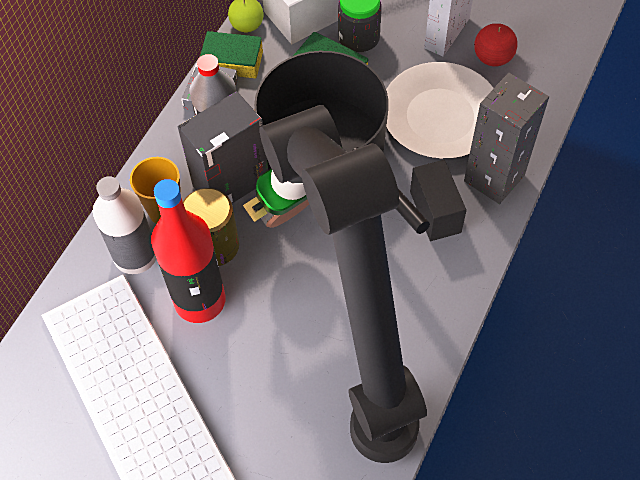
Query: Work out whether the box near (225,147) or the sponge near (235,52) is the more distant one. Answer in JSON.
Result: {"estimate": "sponge"}
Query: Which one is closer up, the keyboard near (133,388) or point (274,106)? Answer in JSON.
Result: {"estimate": "keyboard near (133,388)"}
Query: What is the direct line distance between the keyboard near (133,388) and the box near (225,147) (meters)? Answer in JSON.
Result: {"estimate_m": 0.36}
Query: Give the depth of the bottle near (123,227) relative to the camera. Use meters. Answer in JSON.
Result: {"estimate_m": 1.29}
